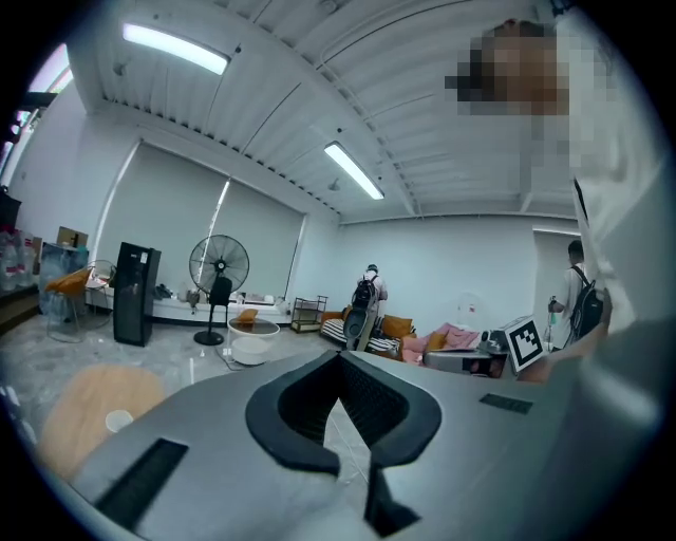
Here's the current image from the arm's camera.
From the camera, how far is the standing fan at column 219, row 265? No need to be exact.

It's about 202 centimetres away.

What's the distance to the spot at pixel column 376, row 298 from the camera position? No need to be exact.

Roughly 275 centimetres.

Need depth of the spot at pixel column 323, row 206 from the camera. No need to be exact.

It's roughly 437 centimetres from the lens.

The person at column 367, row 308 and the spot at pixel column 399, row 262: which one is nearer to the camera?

The person at column 367, row 308 is nearer the lens.

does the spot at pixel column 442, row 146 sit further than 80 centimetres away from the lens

yes

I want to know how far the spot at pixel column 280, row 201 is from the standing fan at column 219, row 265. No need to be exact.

Approximately 213 centimetres.

